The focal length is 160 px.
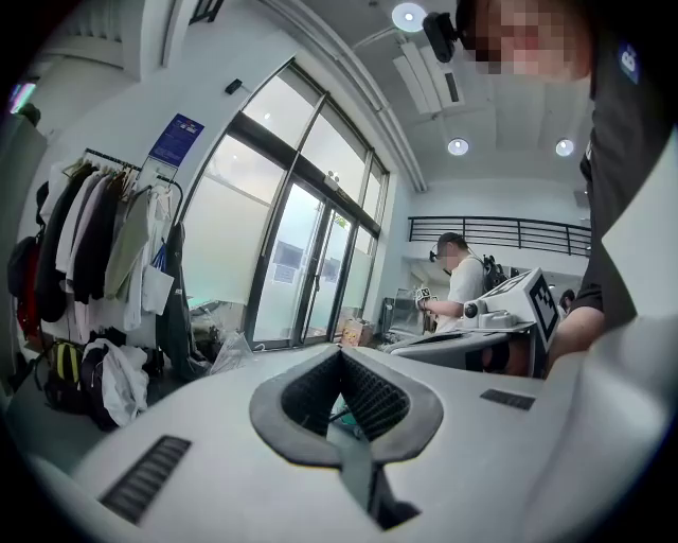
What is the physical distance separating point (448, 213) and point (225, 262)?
5155 millimetres

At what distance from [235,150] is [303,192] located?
106.1 cm

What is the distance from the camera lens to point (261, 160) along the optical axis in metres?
1.672

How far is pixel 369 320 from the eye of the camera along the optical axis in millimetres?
3539

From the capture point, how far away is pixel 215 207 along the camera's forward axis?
54.68 inches

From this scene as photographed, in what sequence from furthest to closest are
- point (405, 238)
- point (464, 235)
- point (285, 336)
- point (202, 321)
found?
point (405, 238)
point (464, 235)
point (285, 336)
point (202, 321)

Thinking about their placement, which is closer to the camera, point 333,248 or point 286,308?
point 286,308

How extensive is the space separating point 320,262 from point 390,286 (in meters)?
2.289

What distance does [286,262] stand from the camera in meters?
2.116

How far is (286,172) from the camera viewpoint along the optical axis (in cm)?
190.9

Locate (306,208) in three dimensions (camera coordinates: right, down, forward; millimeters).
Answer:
(-490, -897, 2268)

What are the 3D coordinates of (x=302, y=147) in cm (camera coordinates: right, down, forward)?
(-54.0, -175.3, 197.3)

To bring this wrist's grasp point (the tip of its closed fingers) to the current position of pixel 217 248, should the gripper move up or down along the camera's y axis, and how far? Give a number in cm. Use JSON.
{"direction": "up", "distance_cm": 26.9}

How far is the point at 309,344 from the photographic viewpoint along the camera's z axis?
8.390 ft

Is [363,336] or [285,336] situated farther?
[363,336]

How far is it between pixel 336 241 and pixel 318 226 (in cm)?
48.4

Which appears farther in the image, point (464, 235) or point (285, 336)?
point (464, 235)

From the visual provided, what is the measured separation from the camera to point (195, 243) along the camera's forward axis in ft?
4.237

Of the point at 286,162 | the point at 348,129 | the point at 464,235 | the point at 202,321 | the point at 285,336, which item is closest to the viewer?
the point at 202,321

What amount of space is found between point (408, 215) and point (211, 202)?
15.749 ft

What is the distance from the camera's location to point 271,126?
1.634 meters

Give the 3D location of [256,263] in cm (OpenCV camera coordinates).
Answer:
(-99.5, -6.3, 180.2)

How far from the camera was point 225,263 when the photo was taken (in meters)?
1.544

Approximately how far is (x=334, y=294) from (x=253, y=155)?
247.4 cm

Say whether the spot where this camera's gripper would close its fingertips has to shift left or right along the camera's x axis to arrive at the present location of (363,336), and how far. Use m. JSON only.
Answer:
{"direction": "right", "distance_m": 0.468}

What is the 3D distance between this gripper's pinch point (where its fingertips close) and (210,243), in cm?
190.8

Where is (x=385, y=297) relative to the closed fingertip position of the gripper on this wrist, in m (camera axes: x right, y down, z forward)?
(1.124, 0.664, 3.778)
